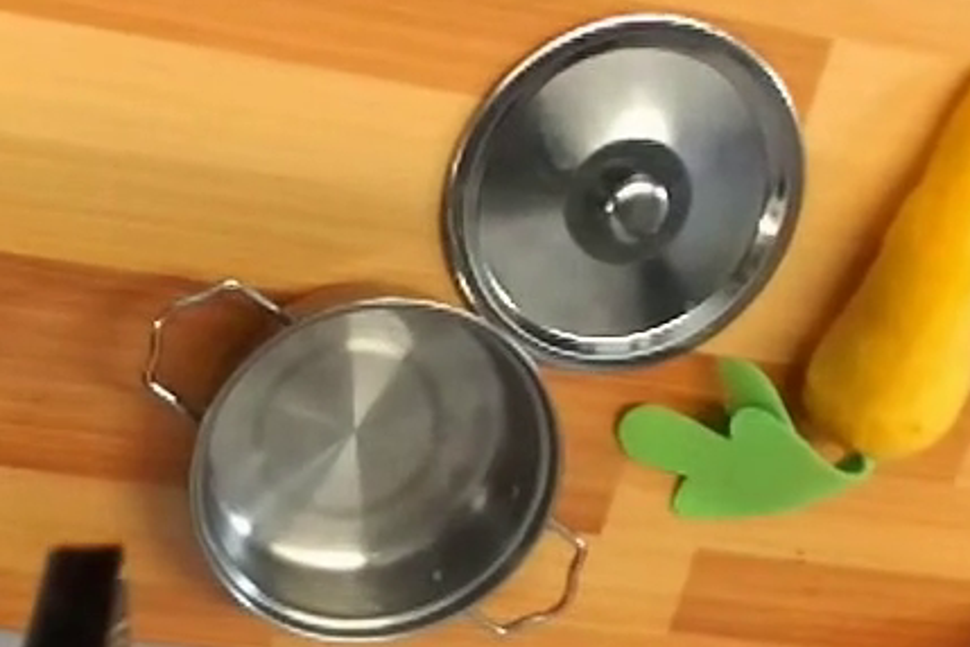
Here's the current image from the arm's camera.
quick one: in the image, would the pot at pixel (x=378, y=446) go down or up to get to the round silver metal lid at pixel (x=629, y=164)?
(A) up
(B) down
A
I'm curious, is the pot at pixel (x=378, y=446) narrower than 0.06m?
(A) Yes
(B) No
B
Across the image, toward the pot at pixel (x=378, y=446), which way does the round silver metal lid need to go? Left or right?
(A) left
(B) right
A
